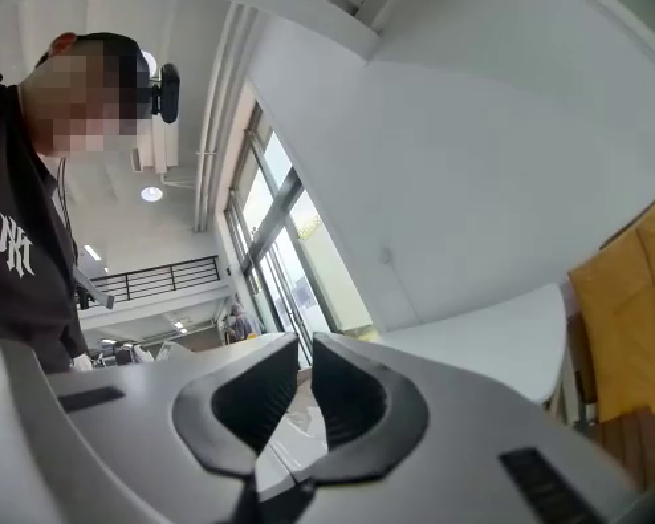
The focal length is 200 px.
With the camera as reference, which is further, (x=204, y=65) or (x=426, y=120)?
(x=204, y=65)

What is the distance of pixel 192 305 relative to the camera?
4713 mm

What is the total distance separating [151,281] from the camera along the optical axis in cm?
425.5

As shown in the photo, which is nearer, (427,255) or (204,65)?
(427,255)

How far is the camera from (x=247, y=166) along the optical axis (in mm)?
3707

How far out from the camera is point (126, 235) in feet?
12.941

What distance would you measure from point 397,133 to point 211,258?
590.1cm

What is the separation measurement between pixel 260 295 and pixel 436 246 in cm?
386.1

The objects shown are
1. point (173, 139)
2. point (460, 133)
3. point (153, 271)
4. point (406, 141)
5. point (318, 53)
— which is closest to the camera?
point (460, 133)

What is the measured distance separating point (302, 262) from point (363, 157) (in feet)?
5.426

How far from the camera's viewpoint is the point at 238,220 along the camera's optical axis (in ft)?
14.730

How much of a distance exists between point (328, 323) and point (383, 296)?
3.977 ft

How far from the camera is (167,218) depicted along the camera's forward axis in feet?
15.632

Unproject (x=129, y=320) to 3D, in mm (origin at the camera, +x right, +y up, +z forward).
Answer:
(-4980, -1722, 3658)

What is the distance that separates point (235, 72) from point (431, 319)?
4.124 meters

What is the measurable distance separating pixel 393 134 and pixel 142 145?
180.05 inches

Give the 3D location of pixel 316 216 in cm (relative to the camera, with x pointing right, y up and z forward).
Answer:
(-13.1, 54.4, 236.7)

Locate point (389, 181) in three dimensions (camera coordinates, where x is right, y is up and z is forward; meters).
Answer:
(0.416, 0.519, 1.231)

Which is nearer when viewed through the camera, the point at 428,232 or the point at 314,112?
the point at 428,232

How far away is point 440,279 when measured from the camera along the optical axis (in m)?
1.156

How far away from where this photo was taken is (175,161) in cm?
335.3

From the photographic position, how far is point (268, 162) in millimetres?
3030

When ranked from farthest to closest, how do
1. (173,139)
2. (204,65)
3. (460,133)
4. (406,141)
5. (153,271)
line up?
(153,271)
(173,139)
(204,65)
(406,141)
(460,133)
